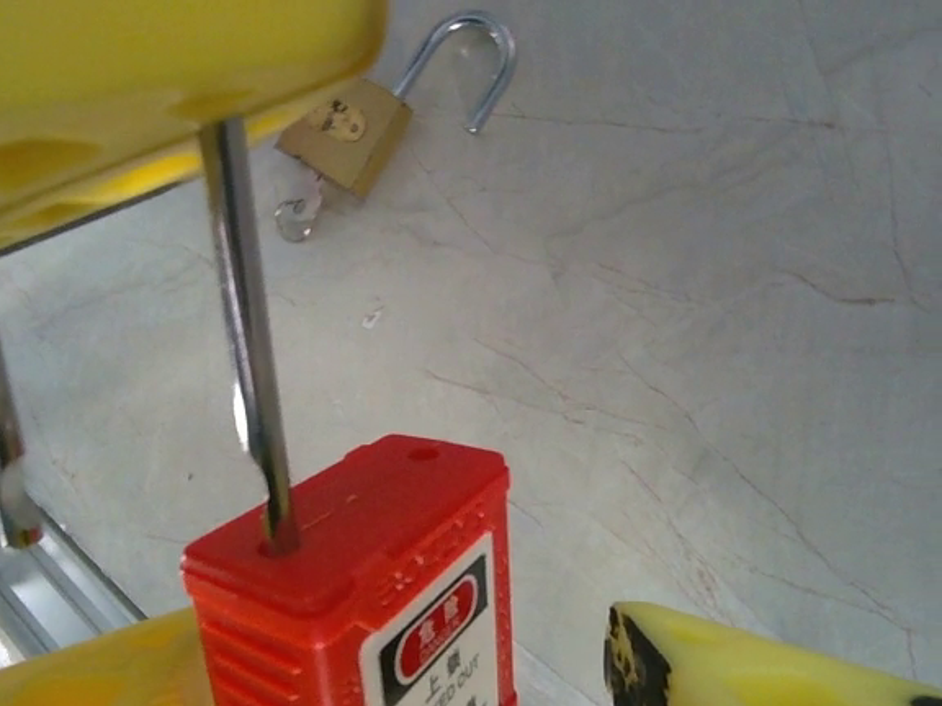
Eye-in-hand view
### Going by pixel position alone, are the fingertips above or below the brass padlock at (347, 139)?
Below.

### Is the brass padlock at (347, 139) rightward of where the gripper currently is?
No.

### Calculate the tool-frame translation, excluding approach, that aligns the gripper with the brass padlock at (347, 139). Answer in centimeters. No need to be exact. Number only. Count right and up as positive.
[-3, 5]

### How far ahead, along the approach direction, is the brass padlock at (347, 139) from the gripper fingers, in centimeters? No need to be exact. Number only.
19

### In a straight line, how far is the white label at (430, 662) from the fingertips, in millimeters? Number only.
16

